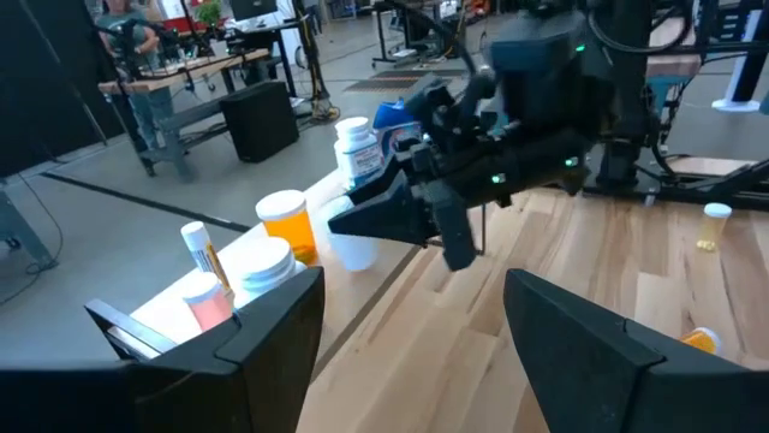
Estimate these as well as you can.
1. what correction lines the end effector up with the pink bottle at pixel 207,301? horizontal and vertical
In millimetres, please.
Left: 135 mm; down: 89 mm
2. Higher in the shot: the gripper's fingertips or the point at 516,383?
The gripper's fingertips
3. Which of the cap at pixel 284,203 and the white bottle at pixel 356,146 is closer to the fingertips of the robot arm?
The cap
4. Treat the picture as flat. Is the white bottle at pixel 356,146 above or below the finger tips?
Above
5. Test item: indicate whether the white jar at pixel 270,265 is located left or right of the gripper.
Left
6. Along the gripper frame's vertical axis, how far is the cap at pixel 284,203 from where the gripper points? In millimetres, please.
Down: 50 mm
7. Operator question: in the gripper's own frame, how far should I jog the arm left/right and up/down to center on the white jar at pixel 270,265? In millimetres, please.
Left: 82 mm; down: 53 mm
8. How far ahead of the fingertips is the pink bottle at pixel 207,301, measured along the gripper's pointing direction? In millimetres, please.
About 135 mm
